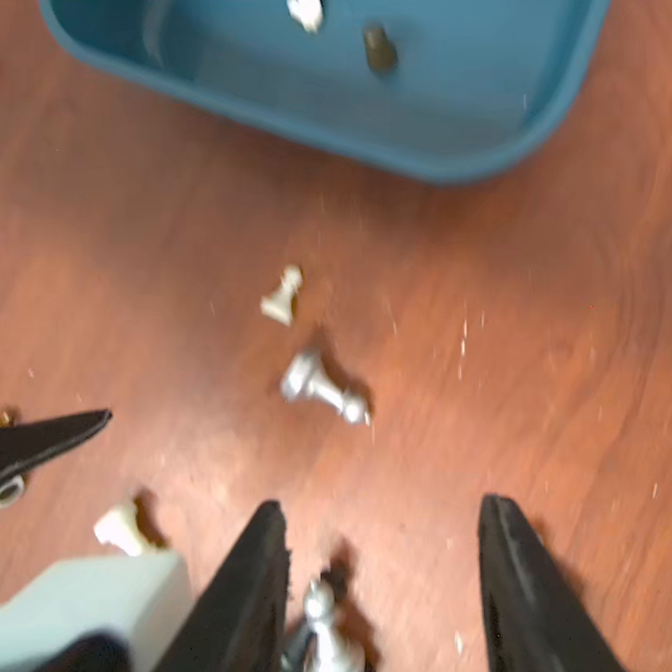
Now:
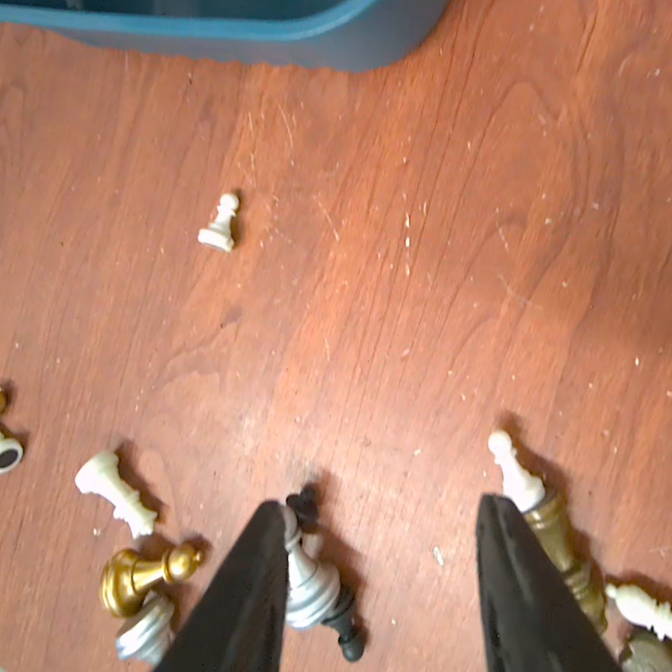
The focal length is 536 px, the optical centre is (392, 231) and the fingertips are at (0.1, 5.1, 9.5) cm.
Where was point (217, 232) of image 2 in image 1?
[277, 303]
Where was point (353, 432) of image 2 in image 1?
[390, 515]
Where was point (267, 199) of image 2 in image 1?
[329, 281]
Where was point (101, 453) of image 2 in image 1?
[116, 500]
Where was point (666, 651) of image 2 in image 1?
out of view
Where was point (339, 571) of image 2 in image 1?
[364, 650]
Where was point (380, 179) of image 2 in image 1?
[444, 285]
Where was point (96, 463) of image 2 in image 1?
[117, 513]
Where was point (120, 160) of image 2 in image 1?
[177, 209]
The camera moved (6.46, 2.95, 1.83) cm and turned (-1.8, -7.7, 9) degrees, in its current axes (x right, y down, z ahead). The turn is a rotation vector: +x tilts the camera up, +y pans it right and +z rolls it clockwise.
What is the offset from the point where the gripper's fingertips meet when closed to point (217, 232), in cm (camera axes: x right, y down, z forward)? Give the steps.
In image 1: (277, 303)
Lens distortion: small
Corrected for the turn = (277, 303) rotated by (1.8, 7.7, -9) degrees = (362, 296)
Disparity in x = 362 - 217 = 145 px
Pixels from centre = 362 - 392 = -30 px
Depth = (focal length * move right - pixels from centre * move ahead) / disparity = (536 * 6.46 - (-30) * 1.83) / 145 = (3462.56 - (-54.9)) / 145 = 3517.46 / 145 = 24.3 cm
Right of the camera = (x - centre x) * depth / focal length = (217 - 392) * 24.3 / 536 = -7.9 cm
Down from the camera = (y - centre y) * depth / focal length = (232 - 231) * 24.3 / 536 = 0.0 cm
From the fingertips = (right, down, depth) - fingertips = (-7.9, 0.0, 24.3) - (0.1, 5.1, 9.5) = (-8.0, -5.1, 14.8) cm
Between the fingers? no
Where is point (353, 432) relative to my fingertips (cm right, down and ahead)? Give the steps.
In image 1: (390, 515)
Lens distortion: small
Corrected for the turn = (390, 515) rotated by (1.8, 7.7, -9) degrees = (505, 489)
Disparity in x = 505 - 353 = 152 px
Pixels from centre = 505 - 392 = 113 px
Depth = (focal length * move right - pixels from centre * move ahead) / disparity = (536 * 6.46 - 113 * 1.83) / 152 = (3462.56 - 206.79) / 152 = 3255.77 / 152 = 21.4 cm
Right of the camera: about -1.5 cm
Down from the camera: about 7.5 cm
From the fingertips = (right, down, depth) - fingertips = (-1.5, 7.5, 21.4) - (0.1, 5.1, 9.5) = (-1.6, 2.4, 11.9) cm
Between the fingers? no
